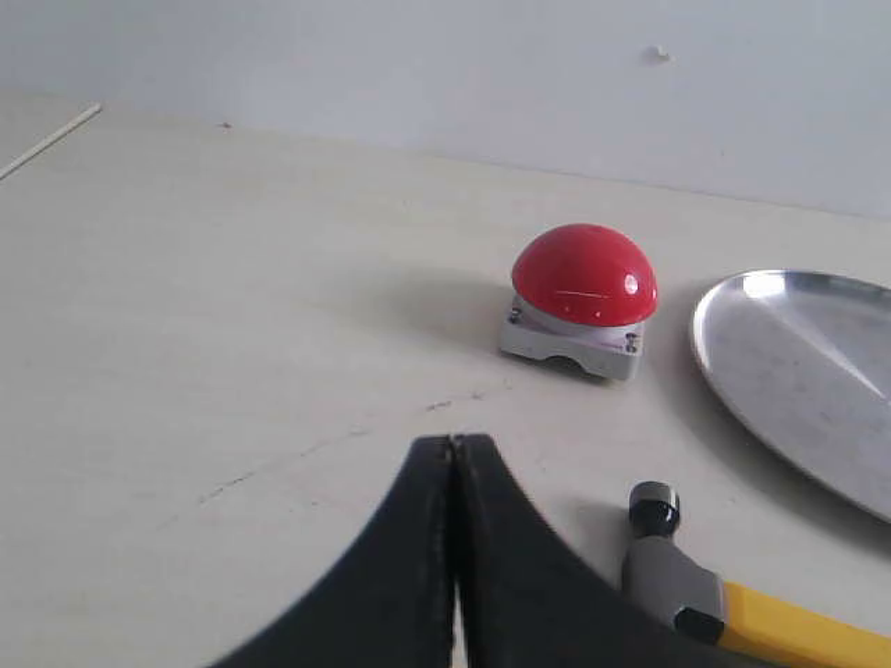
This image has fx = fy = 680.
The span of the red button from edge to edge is nine centimetres.
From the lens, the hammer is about twenty-eight centimetres away.
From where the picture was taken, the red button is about forty-one centimetres away.
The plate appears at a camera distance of forty-five centimetres.
